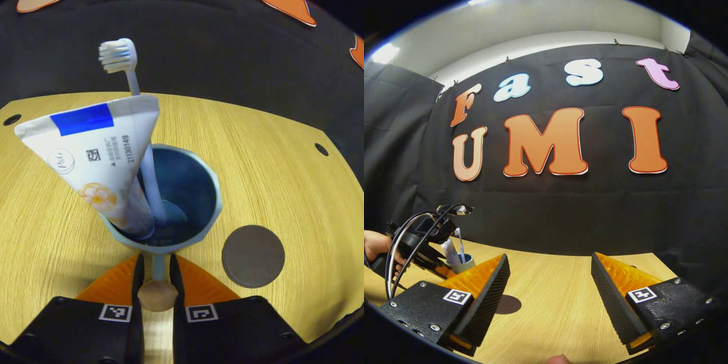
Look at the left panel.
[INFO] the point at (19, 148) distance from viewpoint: 28.8 cm
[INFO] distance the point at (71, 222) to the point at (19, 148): 26.9 cm
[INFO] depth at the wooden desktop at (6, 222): 18.9 cm
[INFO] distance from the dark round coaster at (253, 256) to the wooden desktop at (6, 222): 41.3 cm
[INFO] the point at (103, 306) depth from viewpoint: 5.9 cm
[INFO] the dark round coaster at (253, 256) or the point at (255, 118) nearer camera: the dark round coaster at (253, 256)
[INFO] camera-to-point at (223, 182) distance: 32.0 cm
